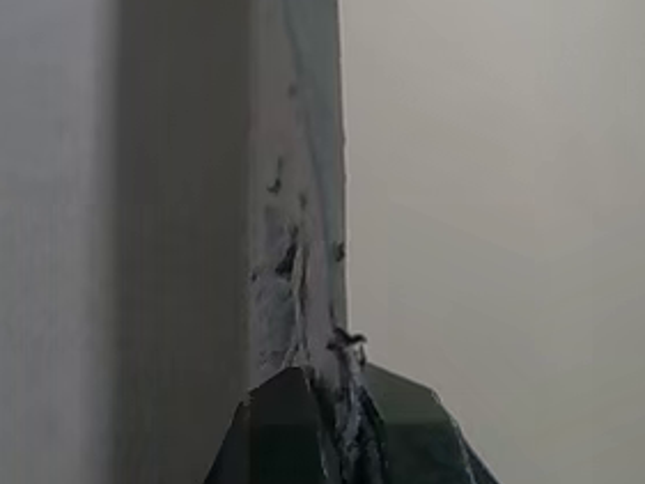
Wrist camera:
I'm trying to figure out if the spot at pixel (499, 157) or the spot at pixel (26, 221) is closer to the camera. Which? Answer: spot at pixel (26, 221)
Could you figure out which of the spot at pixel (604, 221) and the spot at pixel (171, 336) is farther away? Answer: spot at pixel (604, 221)
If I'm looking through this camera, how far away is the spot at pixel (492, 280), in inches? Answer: 5.2
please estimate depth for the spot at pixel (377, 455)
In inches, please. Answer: 2.8
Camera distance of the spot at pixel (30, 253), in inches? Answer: 4.5
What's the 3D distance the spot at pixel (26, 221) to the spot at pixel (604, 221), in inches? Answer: 3.3
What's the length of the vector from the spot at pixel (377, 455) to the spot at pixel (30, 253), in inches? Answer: 2.5
